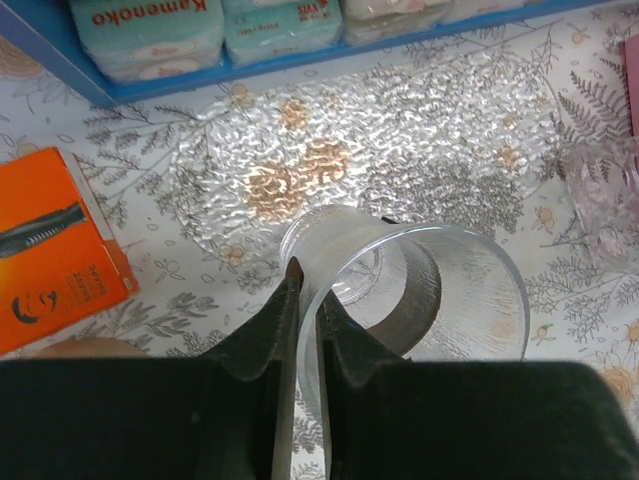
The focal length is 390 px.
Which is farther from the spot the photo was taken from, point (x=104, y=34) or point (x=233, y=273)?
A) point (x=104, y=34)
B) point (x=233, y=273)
B
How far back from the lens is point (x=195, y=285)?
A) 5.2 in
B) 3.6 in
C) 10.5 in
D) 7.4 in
C
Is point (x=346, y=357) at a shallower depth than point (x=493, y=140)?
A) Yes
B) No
A
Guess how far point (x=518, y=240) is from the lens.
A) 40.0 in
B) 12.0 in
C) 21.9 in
B
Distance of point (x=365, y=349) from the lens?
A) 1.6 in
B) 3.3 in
B
